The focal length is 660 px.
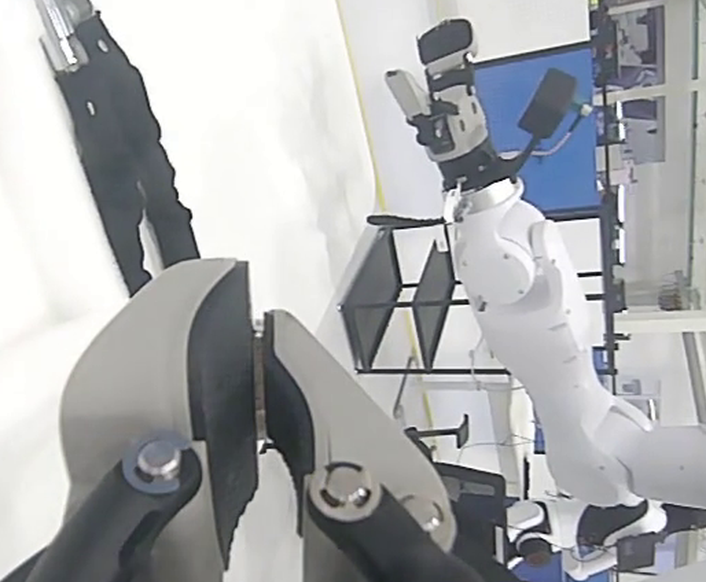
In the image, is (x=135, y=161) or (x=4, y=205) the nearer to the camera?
(x=4, y=205)

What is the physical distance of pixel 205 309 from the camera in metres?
0.112

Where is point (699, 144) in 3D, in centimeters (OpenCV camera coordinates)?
(262.3, -111.4, 537.6)

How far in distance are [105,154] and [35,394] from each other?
0.133 metres

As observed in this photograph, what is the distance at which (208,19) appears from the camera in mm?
492

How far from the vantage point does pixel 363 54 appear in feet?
11.156

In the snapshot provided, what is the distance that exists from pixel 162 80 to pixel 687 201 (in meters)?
5.850

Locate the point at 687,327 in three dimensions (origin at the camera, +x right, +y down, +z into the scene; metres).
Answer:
(2.542, 0.279, 5.376)

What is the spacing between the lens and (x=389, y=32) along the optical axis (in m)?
3.728

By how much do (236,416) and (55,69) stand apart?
286mm

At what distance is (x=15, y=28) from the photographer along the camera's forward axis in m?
0.306

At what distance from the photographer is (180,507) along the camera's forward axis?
0.087 metres

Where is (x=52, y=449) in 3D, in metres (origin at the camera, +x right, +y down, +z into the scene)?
(-0.152, 0.081, 0.314)

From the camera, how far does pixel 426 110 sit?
639 mm

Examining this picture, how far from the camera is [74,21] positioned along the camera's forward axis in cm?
32.9

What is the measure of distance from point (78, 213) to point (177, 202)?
8.4 cm

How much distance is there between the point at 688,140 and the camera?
17.684 ft

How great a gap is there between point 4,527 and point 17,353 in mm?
84

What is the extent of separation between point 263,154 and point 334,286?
19.8 cm
